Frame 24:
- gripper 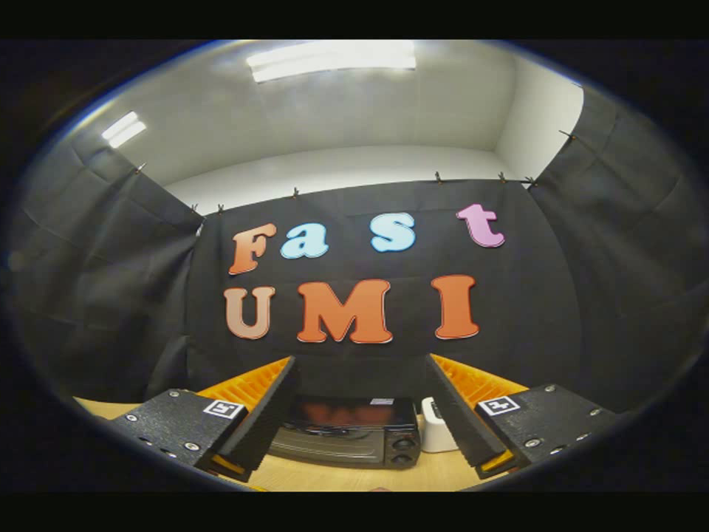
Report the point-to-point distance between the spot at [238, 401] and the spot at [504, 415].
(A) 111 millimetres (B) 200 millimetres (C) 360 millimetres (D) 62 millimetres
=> A
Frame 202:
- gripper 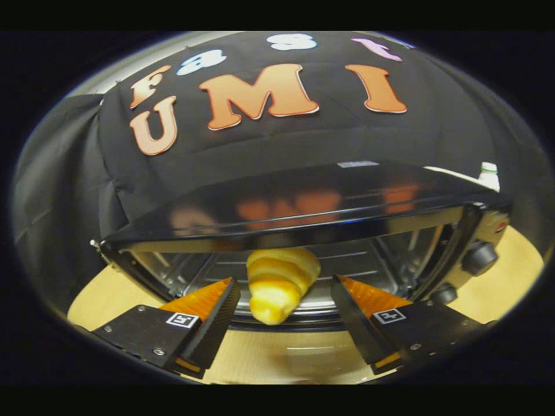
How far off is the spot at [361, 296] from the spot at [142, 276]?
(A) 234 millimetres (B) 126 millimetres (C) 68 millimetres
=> A
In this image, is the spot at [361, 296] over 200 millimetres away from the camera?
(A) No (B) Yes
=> A
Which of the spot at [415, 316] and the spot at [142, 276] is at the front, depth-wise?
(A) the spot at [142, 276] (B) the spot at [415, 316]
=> B
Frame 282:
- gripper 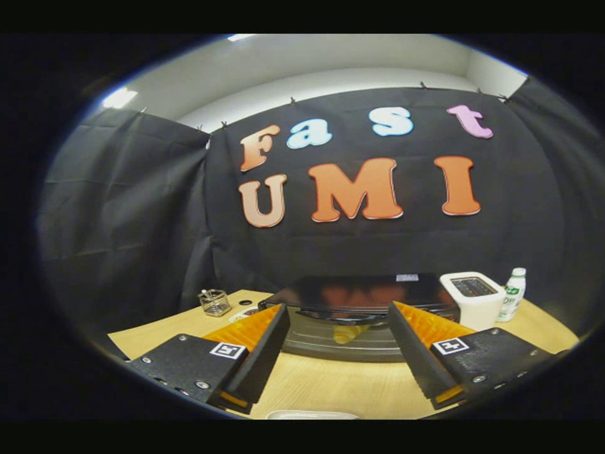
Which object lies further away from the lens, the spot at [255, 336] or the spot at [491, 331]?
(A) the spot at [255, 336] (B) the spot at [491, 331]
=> A
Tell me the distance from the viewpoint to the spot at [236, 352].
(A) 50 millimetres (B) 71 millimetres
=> B
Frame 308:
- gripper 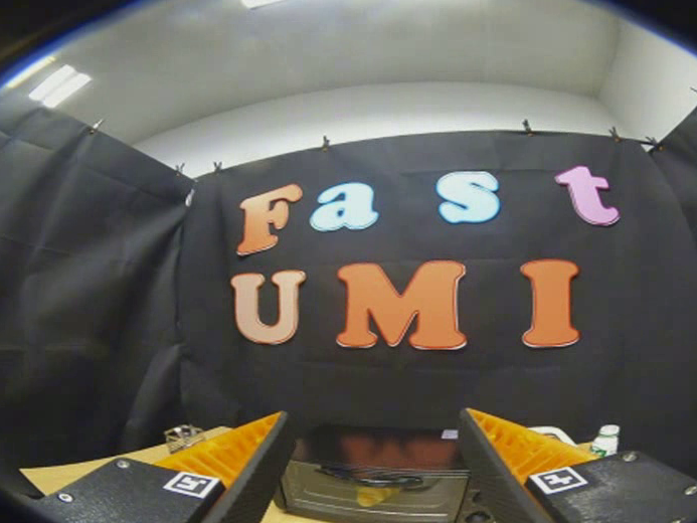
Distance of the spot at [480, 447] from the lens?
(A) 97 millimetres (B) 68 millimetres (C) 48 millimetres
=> A
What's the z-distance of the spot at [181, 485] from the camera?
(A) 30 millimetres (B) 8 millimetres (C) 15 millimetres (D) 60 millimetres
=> D
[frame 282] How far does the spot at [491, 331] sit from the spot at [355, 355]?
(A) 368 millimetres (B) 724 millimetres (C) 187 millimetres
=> A
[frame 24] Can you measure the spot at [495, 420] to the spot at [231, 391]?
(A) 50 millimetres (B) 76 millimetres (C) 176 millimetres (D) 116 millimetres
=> D
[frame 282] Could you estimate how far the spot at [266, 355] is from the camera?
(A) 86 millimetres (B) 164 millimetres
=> A
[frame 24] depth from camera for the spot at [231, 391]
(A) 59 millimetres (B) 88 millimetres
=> B
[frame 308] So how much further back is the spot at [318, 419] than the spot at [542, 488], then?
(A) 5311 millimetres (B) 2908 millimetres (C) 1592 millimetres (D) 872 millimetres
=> D
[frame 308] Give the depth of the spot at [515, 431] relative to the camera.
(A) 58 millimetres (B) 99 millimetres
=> B
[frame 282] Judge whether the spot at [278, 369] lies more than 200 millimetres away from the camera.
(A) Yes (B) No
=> A
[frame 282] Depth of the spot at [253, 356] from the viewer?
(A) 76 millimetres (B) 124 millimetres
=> A
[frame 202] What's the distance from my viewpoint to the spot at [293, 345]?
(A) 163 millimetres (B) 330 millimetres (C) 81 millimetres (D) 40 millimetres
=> A
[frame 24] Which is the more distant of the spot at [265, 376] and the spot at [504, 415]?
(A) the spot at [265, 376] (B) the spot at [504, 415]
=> A
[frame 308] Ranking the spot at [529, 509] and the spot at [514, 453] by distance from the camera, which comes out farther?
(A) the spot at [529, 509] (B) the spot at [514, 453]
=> B
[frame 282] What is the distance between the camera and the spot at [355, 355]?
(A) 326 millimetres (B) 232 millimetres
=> A
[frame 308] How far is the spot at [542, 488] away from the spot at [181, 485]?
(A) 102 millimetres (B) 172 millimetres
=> A
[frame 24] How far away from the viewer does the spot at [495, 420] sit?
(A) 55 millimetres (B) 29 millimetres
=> A
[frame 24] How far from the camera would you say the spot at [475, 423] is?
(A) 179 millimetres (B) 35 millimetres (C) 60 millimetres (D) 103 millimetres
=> C
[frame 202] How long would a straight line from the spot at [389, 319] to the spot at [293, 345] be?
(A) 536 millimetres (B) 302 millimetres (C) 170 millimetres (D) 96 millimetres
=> C
